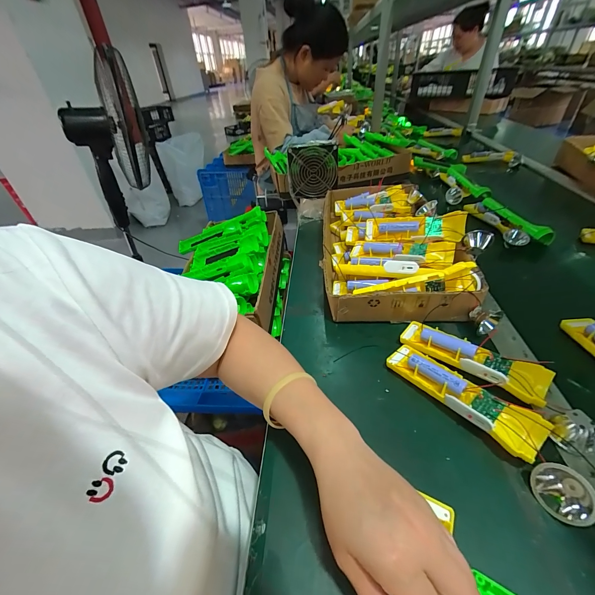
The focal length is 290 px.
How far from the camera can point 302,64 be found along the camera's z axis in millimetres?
1051

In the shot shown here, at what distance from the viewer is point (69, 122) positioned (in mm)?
919

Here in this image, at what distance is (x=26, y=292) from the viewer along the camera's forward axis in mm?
158

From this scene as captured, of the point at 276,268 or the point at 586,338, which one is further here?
the point at 276,268

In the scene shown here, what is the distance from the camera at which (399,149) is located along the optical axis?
918 millimetres

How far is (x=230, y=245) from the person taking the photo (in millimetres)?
654

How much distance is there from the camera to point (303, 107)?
1.130m

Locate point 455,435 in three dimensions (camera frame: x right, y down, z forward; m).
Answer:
(0.170, 0.148, 0.311)

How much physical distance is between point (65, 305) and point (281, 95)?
1093 millimetres

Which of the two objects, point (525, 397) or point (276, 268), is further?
point (276, 268)

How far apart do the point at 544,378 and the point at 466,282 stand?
0.138 meters

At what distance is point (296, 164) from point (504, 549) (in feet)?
2.370

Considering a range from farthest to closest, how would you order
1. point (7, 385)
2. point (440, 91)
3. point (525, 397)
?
point (440, 91) > point (525, 397) > point (7, 385)

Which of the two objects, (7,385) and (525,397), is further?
(525,397)

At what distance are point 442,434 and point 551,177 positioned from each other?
1015 millimetres

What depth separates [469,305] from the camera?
0.407 metres

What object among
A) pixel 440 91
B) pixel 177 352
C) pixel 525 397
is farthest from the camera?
pixel 440 91

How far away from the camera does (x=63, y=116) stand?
0.906 meters

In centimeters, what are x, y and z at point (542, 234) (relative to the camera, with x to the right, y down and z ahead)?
(48.3, -12.5, 57.5)

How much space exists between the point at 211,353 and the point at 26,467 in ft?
0.522

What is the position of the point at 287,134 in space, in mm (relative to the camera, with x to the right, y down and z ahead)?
(-37, -585, 1035)

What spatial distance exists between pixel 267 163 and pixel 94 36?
1.824 meters

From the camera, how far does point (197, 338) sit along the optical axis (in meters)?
0.267
